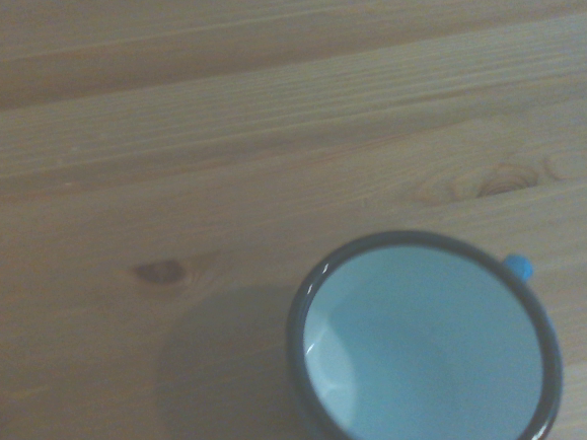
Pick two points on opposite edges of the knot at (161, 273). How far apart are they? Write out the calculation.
Actual size ~ 2.1 cm
Endpoints: (139, 278), (183, 269)
Apparent size = sqrt((183 - 139)**2 + (278 - 269)**2) = 45 px
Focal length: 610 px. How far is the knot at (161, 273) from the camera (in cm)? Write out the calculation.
Distance from the camera = focal length * actual size / apparent size = 610 * 2.1 / 45 = 28.5 cm
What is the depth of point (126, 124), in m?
0.33
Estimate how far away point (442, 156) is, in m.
0.33
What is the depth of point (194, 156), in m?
0.32
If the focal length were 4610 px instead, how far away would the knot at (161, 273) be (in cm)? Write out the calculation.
Distance from the camera = focal length * actual size / apparent size = 4610 * 2.1 / 45 = 215.1 cm
